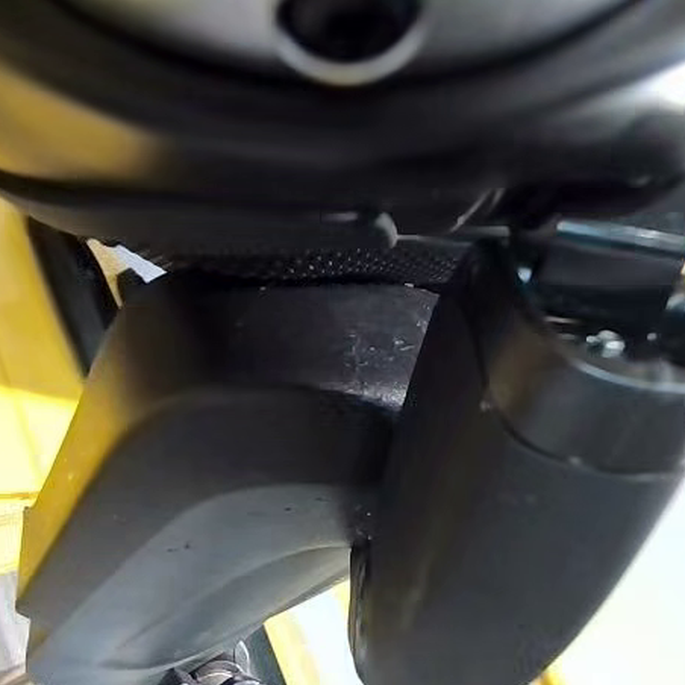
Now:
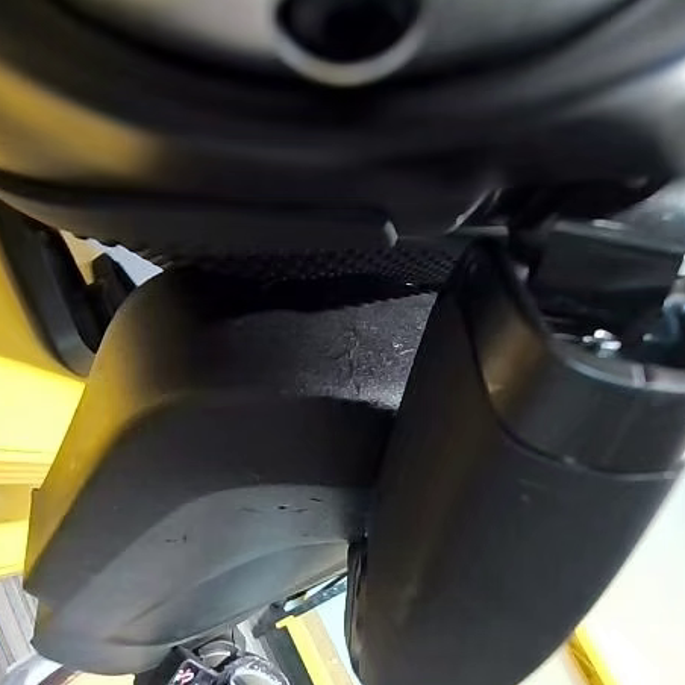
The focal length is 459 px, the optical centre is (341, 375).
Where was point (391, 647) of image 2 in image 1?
on the gripper
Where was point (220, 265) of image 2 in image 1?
on the gripper
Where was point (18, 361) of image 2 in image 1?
[63, 395]
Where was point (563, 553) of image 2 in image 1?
on the gripper
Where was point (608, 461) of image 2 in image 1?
on the gripper
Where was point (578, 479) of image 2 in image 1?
on the gripper
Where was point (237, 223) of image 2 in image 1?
on the gripper
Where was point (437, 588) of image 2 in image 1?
on the gripper
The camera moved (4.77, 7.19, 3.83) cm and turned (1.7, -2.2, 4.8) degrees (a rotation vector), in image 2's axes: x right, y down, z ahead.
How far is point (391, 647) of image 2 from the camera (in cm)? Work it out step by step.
Match in image 1: it moves with the camera, so can't triangulate
Estimated depth ~ 9.1 cm
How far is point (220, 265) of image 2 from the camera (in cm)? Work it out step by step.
Match in image 1: it moves with the camera, so can't triangulate
Estimated depth ~ 8.3 cm
